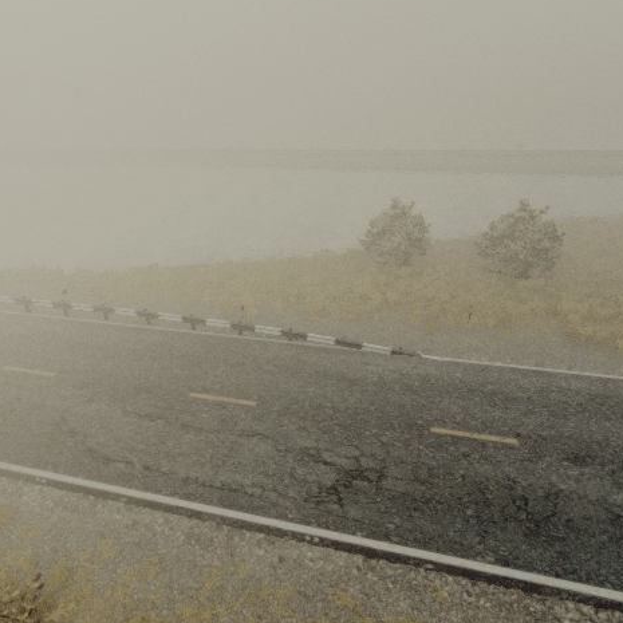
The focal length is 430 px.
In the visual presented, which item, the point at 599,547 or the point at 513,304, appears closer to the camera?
the point at 599,547

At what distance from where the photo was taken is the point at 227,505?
404 inches

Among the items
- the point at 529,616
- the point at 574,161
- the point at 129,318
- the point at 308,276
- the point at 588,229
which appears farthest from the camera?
the point at 574,161

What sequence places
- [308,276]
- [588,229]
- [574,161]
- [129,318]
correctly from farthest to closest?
1. [574,161]
2. [588,229]
3. [308,276]
4. [129,318]

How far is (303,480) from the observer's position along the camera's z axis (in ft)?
35.7

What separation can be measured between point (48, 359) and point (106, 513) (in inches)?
296

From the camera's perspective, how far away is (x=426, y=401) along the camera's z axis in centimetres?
1336

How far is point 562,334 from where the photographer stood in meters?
16.9

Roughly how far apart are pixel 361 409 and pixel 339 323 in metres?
5.25

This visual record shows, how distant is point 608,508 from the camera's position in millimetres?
10380

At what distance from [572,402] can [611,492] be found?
125 inches

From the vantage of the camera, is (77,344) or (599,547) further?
(77,344)

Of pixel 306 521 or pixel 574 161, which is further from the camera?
pixel 574 161

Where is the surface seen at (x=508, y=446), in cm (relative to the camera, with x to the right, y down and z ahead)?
(521, 363, 1186)

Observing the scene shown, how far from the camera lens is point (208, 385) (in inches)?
548

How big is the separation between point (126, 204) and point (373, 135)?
34.5m

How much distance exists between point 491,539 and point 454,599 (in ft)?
5.28

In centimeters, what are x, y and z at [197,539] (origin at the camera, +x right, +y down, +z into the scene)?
(-268, 533, 969)

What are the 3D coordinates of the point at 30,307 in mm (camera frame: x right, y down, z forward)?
(-13153, -187, 18948)

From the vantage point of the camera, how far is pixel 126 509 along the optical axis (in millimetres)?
10255
